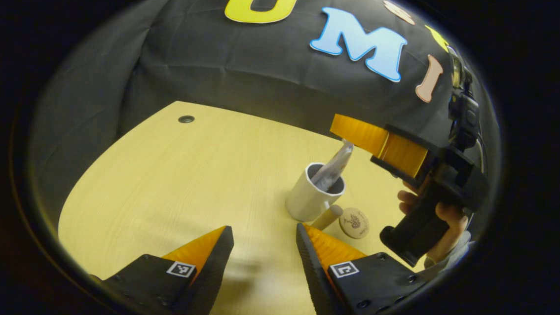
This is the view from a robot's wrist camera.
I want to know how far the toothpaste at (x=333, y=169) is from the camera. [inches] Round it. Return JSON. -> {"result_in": 10}
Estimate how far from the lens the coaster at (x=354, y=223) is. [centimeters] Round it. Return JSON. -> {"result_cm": 31}
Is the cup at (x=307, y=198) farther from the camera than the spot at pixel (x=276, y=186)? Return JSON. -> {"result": false}
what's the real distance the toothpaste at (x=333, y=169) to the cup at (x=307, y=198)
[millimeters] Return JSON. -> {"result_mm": 73}
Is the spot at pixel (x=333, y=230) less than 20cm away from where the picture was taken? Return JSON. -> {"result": false}
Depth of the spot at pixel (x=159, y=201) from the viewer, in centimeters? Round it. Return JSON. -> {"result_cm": 21}
